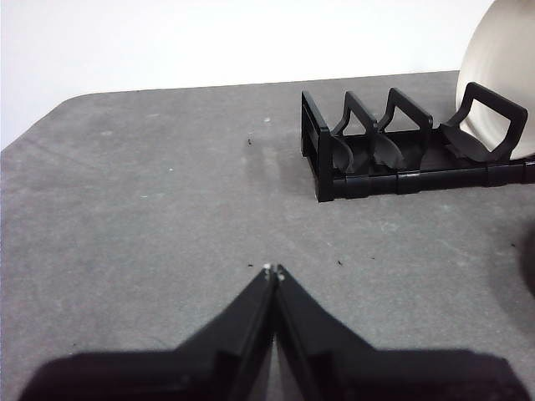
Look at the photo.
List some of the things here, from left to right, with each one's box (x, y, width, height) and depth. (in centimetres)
black dish rack: [302, 82, 233, 120]; 44.1 cm
white plate: [456, 0, 79, 160]; 44.6 cm

